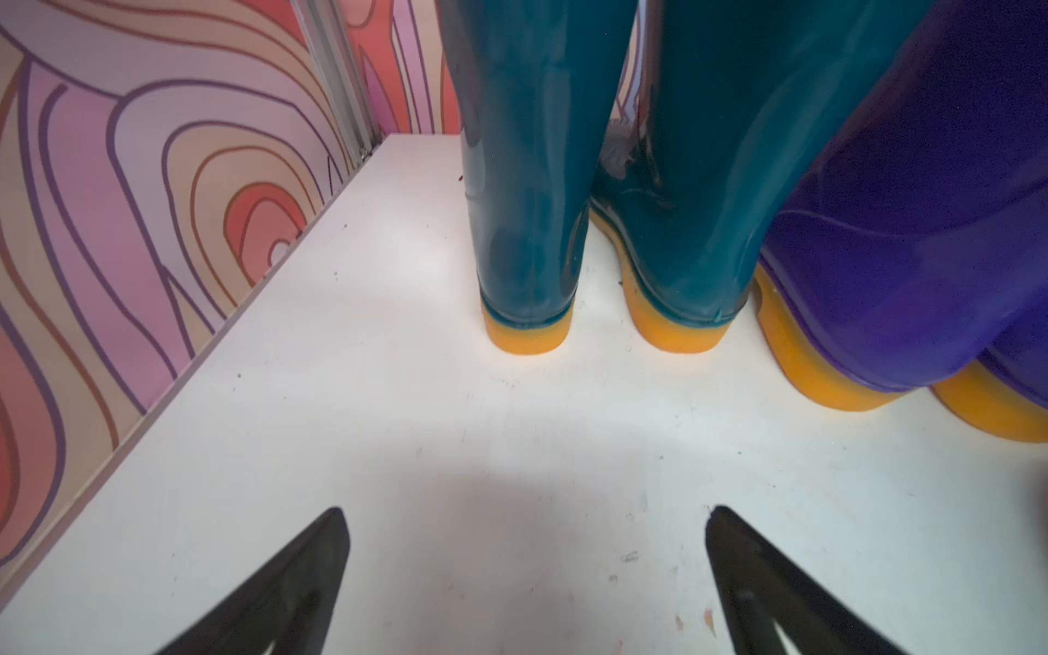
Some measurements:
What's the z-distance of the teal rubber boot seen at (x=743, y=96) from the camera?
13 centimetres
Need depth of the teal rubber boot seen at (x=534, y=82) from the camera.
11 centimetres
